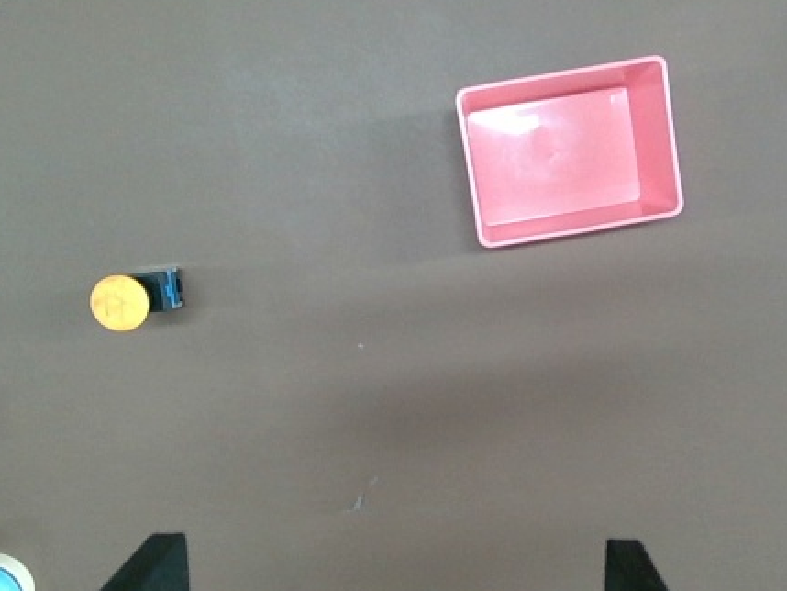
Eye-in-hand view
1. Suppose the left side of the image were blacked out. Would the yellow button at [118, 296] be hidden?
yes
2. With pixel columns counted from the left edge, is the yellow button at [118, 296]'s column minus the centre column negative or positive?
negative
